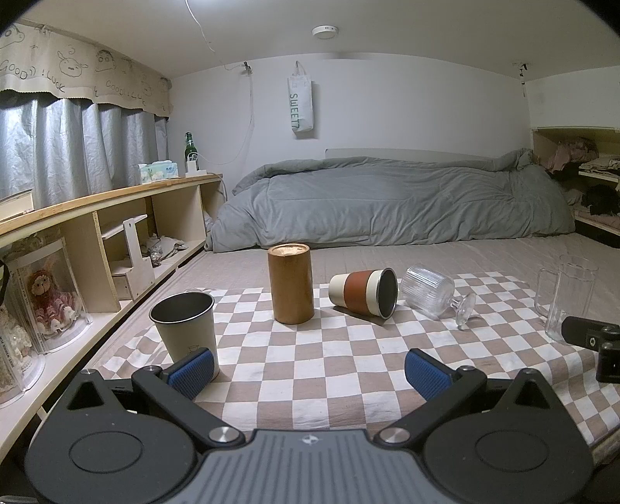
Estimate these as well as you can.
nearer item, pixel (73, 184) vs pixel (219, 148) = pixel (73, 184)
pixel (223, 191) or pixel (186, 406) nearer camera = pixel (186, 406)
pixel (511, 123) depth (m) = 1.26
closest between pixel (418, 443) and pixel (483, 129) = pixel (418, 443)
